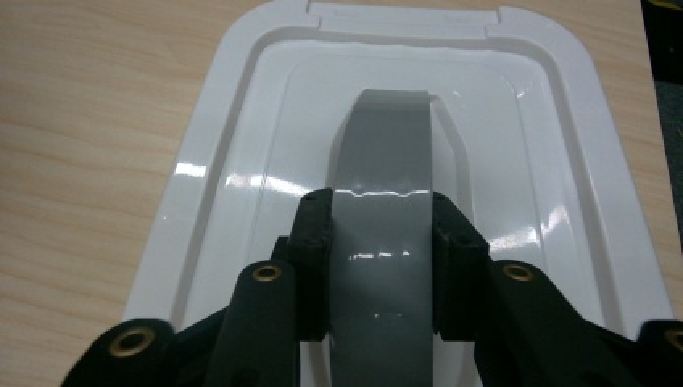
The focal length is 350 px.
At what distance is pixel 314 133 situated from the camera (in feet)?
0.52

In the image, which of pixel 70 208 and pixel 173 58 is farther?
pixel 173 58

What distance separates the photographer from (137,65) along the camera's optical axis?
17.2cm

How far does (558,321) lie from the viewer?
0.184 ft

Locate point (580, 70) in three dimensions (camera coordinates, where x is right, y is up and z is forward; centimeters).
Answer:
(11.7, 6.0, 16.8)

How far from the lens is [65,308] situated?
126 mm

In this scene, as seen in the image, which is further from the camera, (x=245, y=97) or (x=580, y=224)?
(x=245, y=97)

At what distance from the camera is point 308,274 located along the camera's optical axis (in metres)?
0.07

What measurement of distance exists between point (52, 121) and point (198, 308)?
11.4 cm

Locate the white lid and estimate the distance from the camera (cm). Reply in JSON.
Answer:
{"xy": [234, 162], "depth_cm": 15.1}

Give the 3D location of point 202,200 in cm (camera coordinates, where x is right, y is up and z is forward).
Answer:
(-5.6, -0.2, 14.1)

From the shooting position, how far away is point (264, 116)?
161 mm

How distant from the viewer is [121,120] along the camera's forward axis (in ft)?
0.52

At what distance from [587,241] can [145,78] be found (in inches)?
8.06

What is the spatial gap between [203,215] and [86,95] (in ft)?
0.29

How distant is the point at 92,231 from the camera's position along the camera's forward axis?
137 mm

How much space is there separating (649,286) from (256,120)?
167 millimetres
